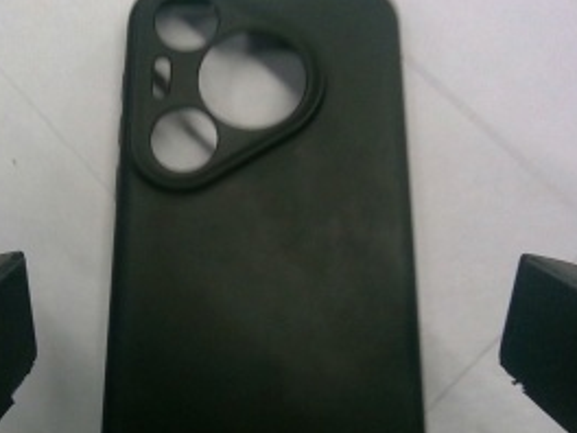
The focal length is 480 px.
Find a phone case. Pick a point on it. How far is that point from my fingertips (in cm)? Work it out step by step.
Where the fingertips would meet: pixel (259, 272), depth: about 11.2 cm
Phone case: pixel (263, 278), depth: about 12.2 cm
Forward = object depth - fingertip depth = 12.2 - 11.2 = 1.0 cm
Right of the fingertips: about 0.2 cm
Down from the fingertips: about 0.2 cm
Total distance = sqrt(forward^2 + right^2 + down^2) = sqrt(1.0^2 + 0.2^2 + 0.2^2) = 1.0 cm
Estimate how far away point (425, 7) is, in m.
0.15
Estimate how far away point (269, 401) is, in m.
0.12
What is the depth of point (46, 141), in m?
0.14
